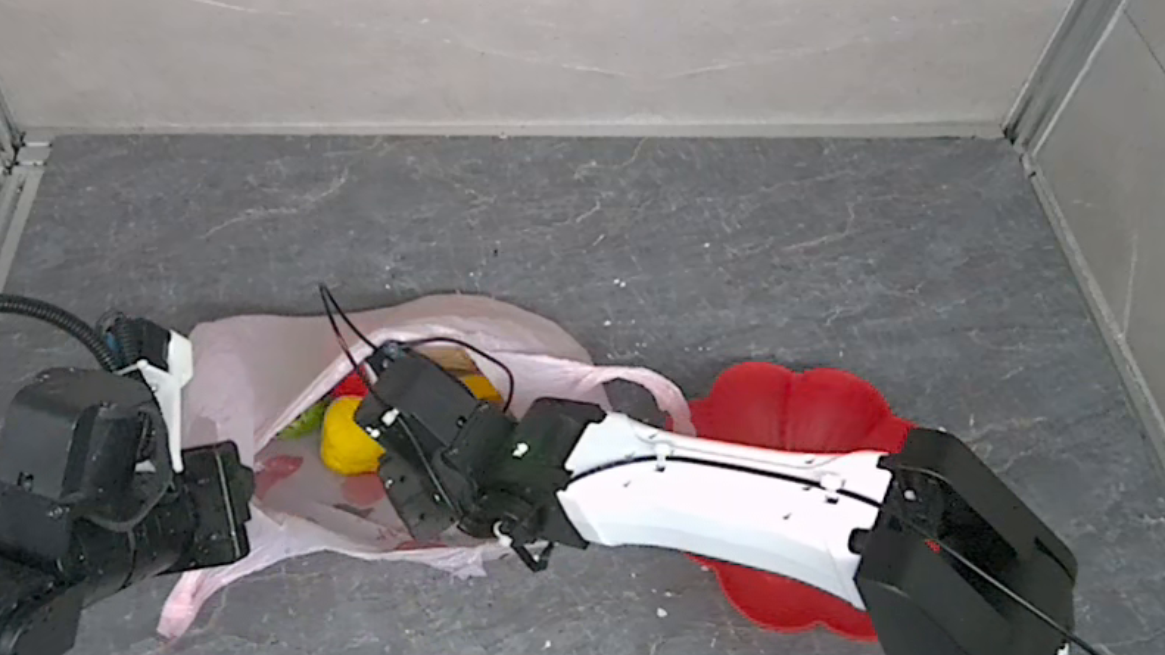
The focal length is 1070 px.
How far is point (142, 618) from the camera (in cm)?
88.2
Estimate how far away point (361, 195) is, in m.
1.182
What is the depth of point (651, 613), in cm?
88.7
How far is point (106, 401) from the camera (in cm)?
51.3
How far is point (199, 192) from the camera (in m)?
1.184
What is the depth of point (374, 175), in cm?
120.3
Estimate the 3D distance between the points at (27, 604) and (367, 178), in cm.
76.8
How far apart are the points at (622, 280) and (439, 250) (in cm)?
19.3
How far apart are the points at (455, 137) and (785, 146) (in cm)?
37.9
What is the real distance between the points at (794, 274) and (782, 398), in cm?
17.4
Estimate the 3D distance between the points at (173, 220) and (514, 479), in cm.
65.3
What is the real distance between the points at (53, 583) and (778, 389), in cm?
69.0
